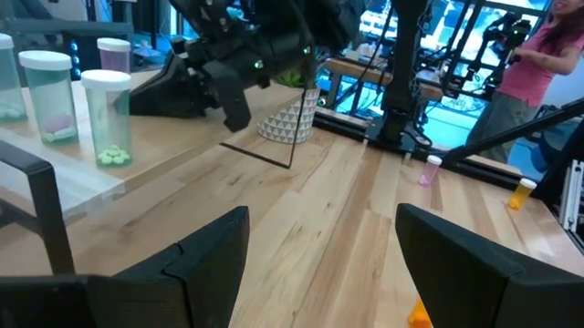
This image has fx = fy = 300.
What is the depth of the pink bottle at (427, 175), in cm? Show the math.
True size ≈ 6.6 cm
Edges: (424, 186), (435, 156)
Apparent size = √((435 - 424)² + (186 - 156)²) = 32 px
Distance from the camera = focal length × true size / apparent size = 300 × 6.6 / 32 = 61.9 cm
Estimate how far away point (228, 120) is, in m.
0.25
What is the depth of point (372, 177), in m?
0.60
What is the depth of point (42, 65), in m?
0.19
